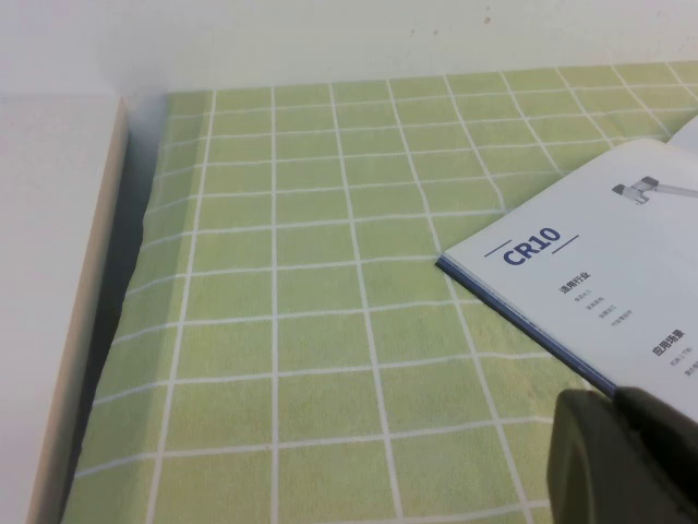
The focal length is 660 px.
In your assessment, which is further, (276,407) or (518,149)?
(518,149)

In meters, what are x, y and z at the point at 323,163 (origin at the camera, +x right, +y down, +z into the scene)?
(-0.016, -0.082, 0.496)

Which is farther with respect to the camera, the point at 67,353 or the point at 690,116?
the point at 690,116

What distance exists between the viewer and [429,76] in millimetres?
609

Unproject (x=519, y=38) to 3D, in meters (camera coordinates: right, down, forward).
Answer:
(0.157, -0.209, 0.595)

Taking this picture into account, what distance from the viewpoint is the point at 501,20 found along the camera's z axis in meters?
0.581

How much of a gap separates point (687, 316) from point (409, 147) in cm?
23.5

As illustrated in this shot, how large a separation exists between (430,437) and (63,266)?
246 mm

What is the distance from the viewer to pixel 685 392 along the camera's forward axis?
323mm

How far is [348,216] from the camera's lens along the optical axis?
1.452 feet

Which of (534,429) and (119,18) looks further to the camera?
(119,18)

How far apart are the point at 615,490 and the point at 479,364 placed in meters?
0.265

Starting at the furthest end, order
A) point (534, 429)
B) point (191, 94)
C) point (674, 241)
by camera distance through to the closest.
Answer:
point (191, 94), point (674, 241), point (534, 429)

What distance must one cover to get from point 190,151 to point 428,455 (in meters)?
0.320

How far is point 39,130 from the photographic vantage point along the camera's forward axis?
54.1 cm

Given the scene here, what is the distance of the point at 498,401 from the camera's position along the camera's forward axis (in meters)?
0.321

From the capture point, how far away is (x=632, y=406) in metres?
0.101

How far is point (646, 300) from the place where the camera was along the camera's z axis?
374mm

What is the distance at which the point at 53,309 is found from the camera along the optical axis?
1.232 feet

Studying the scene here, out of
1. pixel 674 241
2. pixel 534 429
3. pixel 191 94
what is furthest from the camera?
pixel 191 94

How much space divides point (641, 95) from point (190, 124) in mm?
386

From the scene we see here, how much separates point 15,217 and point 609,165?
1.368 feet

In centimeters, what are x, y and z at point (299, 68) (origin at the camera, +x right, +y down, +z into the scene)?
(-4.0, -18.1, 59.0)
